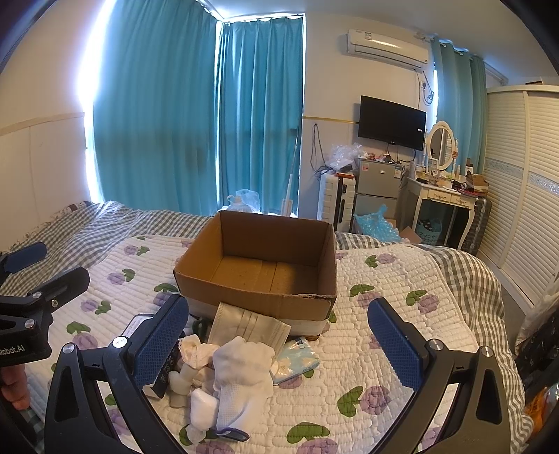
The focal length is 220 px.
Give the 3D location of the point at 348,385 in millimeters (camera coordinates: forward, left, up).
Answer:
(231, -95, -206)

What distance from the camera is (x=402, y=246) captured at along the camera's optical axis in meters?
0.472

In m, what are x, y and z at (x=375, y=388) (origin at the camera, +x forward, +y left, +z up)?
(0.215, -0.132, -0.209)

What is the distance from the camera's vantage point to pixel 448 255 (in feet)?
1.168

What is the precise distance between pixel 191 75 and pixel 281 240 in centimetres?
189.7

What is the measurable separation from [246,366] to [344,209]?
1.751 m

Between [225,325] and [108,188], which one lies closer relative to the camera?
[225,325]

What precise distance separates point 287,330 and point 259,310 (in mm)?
44

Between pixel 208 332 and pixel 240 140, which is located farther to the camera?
pixel 240 140

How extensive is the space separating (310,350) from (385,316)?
0.229 meters

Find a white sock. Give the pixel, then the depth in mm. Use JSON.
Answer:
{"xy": [244, 370], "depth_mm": 199}

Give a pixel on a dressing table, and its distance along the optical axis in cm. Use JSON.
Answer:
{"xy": [443, 199], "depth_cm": 154.1}

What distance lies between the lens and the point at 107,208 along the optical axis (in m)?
0.702

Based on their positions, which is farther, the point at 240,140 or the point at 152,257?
the point at 240,140

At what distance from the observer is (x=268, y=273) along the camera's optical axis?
431mm

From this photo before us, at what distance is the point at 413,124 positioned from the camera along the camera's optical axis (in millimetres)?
1655

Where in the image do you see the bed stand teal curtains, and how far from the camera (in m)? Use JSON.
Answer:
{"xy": [196, 121], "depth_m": 1.698}

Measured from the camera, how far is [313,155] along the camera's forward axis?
2064 mm

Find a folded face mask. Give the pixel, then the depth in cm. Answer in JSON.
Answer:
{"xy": [248, 328], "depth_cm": 25.6}

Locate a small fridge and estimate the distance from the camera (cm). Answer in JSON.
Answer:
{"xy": [375, 188], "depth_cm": 170.9}

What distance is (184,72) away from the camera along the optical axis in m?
1.312

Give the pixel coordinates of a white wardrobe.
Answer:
(523, 195)

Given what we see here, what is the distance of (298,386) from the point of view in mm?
236
